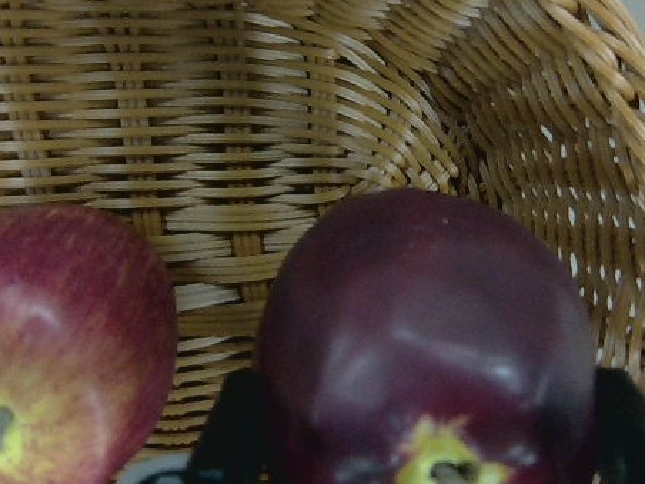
The basket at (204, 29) lies ahead of the gripper tips, along the gripper axis, by 6.0 cm.
Horizontally, the red apple at (46, 316) is offset from the gripper to the left.
From where the picture was taken, the red apple at (46, 316) is about 14.7 cm away.
For the fingers to line up with the basket, the hand should shift 6.5 cm left.
